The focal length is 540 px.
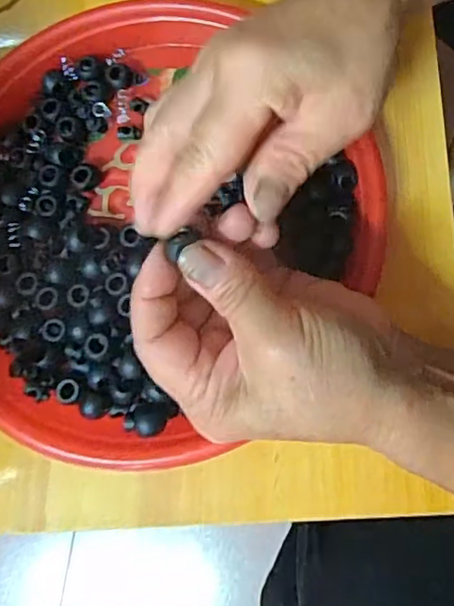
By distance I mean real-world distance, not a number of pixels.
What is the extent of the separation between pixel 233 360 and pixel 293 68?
11.5 cm

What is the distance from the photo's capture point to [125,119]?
1.016 feet

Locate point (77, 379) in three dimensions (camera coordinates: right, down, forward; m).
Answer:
(-0.072, 0.031, 0.310)

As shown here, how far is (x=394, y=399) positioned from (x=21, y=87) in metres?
0.258

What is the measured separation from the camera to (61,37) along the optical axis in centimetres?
29.1

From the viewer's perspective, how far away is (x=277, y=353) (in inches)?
8.12

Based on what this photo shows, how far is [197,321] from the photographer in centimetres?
24.3

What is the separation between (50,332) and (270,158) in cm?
16.5

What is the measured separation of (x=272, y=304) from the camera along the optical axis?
0.212 meters

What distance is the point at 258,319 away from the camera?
0.210 meters

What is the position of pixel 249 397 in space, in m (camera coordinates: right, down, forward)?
(0.011, 0.031, 0.218)

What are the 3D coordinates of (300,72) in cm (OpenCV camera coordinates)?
(2.5, -8.1, 17.4)

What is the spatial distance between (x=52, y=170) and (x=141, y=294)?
123 millimetres

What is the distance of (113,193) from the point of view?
314 mm

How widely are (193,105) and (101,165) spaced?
0.129 metres

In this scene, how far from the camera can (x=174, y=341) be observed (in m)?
0.230

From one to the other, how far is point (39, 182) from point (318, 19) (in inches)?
7.52

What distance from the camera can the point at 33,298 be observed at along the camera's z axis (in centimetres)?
31.0

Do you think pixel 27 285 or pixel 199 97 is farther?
pixel 27 285
